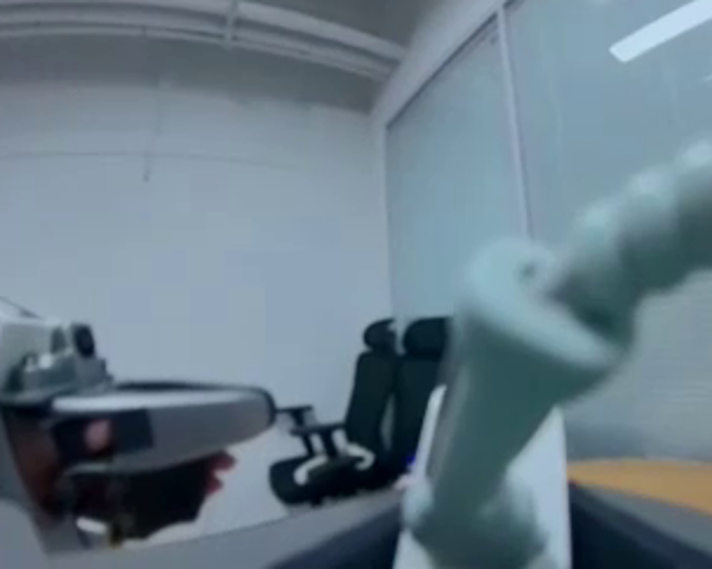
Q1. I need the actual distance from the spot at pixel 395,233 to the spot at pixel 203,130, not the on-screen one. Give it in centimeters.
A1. 124.9 centimeters.

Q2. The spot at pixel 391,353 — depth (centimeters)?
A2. 173.2 centimeters.

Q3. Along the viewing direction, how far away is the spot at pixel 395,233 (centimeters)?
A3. 197.0 centimeters.

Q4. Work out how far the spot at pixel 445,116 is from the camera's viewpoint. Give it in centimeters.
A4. 150.2 centimeters.

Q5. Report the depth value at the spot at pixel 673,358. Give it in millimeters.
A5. 556 millimeters.

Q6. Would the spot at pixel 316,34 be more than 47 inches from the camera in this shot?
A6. Yes.

